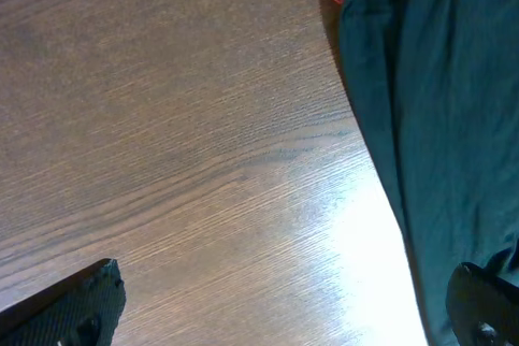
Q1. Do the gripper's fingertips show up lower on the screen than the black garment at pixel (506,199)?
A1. Yes.

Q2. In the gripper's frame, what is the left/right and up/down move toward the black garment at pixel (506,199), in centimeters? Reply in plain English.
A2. Shift 21.4 cm right and 11.1 cm down.

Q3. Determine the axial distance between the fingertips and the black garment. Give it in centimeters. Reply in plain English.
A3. Looks like 21.7 cm.

